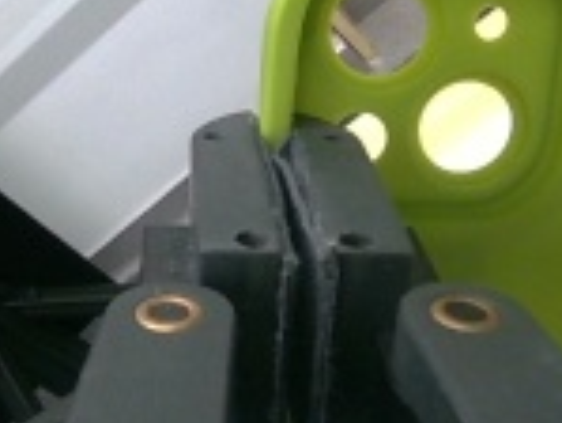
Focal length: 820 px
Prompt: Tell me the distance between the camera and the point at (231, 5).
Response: Looks like 140.9 centimetres.

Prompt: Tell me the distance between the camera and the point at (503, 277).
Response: Looks like 10.5 centimetres.

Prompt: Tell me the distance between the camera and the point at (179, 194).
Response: Looks like 163.9 centimetres.

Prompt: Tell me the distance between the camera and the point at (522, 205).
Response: Looks like 10.2 centimetres.

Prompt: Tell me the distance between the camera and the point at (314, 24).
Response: Looks like 9.7 centimetres.

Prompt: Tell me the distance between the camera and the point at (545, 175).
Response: Looks like 10.1 centimetres.

